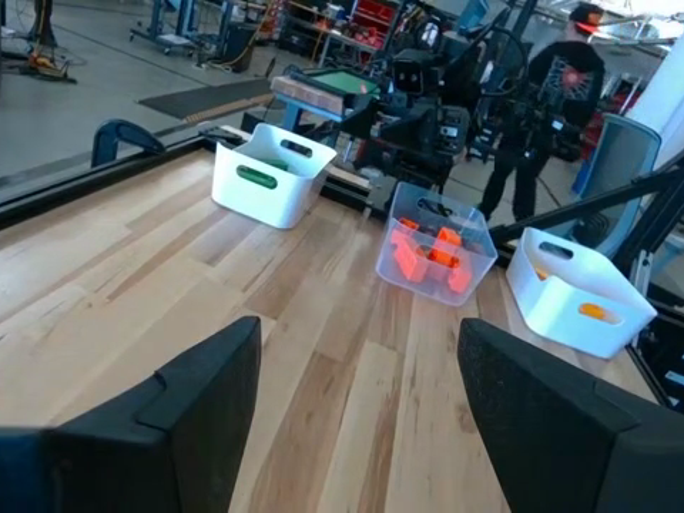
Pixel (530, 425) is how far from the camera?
roughly 8 cm
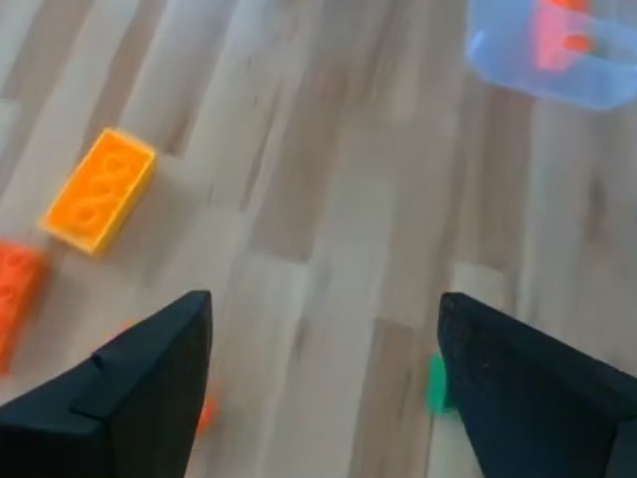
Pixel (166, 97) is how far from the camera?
roughly 32 cm
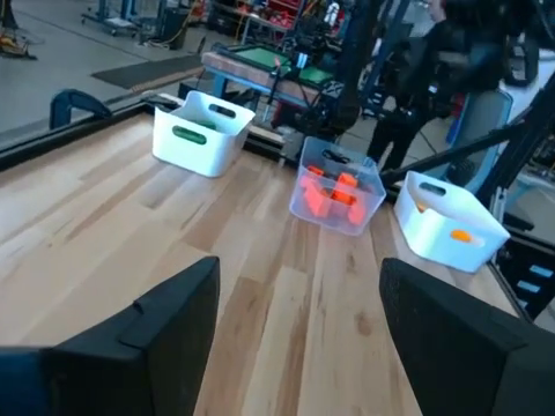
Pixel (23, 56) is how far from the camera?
roughly 336 cm
